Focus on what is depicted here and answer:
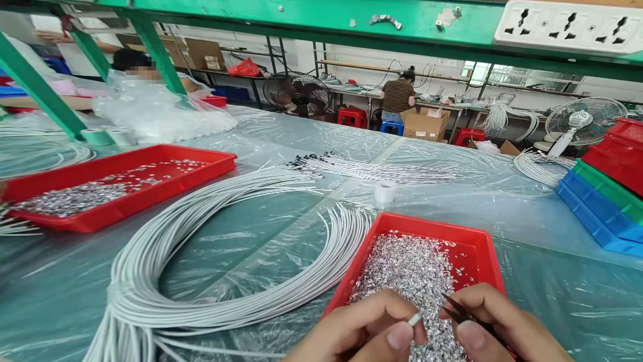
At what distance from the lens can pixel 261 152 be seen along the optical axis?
0.94 metres

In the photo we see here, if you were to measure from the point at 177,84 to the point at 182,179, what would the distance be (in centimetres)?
73.5

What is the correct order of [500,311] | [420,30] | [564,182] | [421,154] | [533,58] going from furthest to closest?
[421,154], [564,182], [533,58], [420,30], [500,311]

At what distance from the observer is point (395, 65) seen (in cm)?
253.5

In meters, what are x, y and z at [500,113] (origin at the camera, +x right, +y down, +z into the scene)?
(1.971, -1.050, 1.869)

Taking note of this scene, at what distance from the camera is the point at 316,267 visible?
0.40 m

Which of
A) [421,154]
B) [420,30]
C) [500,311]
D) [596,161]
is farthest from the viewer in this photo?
[421,154]

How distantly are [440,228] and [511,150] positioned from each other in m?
1.74

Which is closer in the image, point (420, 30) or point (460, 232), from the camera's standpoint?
point (420, 30)

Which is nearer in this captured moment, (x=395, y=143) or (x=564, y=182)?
(x=564, y=182)

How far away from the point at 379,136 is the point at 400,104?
1.58 meters

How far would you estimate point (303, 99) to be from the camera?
1548 millimetres

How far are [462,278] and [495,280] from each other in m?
0.07

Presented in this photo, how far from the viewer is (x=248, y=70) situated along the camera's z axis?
131.04 inches

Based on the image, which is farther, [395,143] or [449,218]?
[395,143]

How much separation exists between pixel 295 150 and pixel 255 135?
11.49 inches

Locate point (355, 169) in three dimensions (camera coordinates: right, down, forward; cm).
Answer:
(12.3, -5.8, 78.6)

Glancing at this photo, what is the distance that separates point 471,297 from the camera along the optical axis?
0.396 ft

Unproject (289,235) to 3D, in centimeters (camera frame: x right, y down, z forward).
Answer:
(-5.9, 15.4, 51.7)

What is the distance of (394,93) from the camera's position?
220.3 cm

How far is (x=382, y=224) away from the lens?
1.560 ft

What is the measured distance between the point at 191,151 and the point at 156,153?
9.2 cm

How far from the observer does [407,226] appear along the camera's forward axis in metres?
0.45
